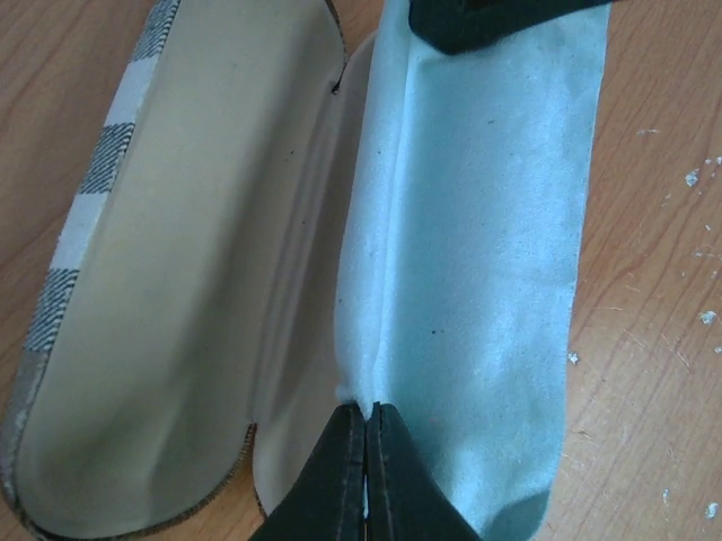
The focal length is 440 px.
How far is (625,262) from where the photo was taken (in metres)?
0.165

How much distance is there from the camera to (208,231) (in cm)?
11.5

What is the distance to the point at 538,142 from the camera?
112 millimetres

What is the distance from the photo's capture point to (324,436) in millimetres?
77

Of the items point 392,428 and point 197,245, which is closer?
point 392,428

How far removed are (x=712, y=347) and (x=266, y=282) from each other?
16.6cm

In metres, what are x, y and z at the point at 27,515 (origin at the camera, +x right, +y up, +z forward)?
(-0.060, -0.045, 0.080)

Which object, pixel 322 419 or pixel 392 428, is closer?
pixel 392 428

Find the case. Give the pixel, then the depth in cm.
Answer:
(192, 259), 11.1 cm

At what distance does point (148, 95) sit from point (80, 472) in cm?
7.9

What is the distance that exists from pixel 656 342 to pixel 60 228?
20.7 cm

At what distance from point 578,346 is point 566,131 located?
7.8cm

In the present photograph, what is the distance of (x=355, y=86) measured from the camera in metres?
0.147

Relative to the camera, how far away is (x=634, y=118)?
17.7 centimetres

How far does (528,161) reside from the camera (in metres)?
0.111

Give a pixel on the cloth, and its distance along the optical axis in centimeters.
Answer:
(485, 248), 10.5 centimeters

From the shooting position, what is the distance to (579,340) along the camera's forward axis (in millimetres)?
156

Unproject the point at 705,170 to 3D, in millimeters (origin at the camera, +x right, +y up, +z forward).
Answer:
(142, 41, 178)
